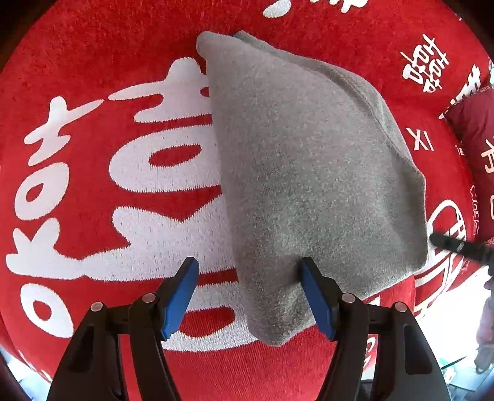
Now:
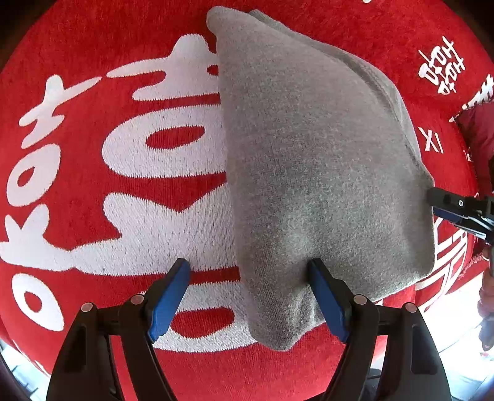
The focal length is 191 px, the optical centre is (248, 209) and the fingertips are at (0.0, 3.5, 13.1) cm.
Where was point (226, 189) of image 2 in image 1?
[222, 200]
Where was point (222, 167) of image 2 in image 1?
[217, 181]
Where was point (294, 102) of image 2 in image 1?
[273, 118]
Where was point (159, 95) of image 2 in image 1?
[158, 117]
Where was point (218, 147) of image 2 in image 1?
[213, 163]
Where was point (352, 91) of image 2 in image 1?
[330, 101]
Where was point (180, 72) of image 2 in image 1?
[176, 94]
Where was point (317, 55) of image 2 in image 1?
[297, 71]
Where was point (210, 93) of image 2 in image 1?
[204, 114]
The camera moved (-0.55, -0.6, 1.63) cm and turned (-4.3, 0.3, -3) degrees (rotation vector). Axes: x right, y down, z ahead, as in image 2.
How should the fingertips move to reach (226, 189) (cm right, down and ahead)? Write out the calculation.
In image 1: (222, 200)
Lens distortion: small
With the camera's turn undone = (222, 200) rotated by (4.3, -0.3, 3) degrees = (222, 184)
Parallax in y = 184 - 189 = -5 px, too small to triangulate
Depth by eye ≈ 13.6 cm
Right of the camera = (x - centre x) × depth / focal length = (226 - 248) × 13.6 / 191 = -1.6 cm
Down from the camera = (y - centre y) × depth / focal length = (189 - 209) × 13.6 / 191 = -1.4 cm
Offset = (right, down, depth) - fingertips = (-1.6, -1.4, 13.6) - (0.0, 3.5, 13.1) = (-1.6, -4.9, 0.5) cm
If I closed now, would that point be between the fingertips? no
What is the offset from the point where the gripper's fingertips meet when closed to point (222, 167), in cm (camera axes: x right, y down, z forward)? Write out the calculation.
In image 1: (217, 181)
Lens distortion: small
With the camera's turn undone = (217, 181) rotated by (4.3, -0.3, 3) degrees = (217, 164)
Parallax in x = 217 - 222 = -5 px, too small to triangulate
Depth by eye ≈ 13.8 cm
Right of the camera = (x - centre x) × depth / focal length = (222 - 248) × 13.8 / 191 = -1.9 cm
Down from the camera = (y - centre y) × depth / focal length = (167 - 209) × 13.8 / 191 = -3.0 cm
Offset = (right, down, depth) - fingertips = (-1.9, -3.0, 13.8) - (0.0, 3.5, 13.1) = (-1.9, -6.5, 0.7) cm
If I closed now, would that point be between the fingertips? no
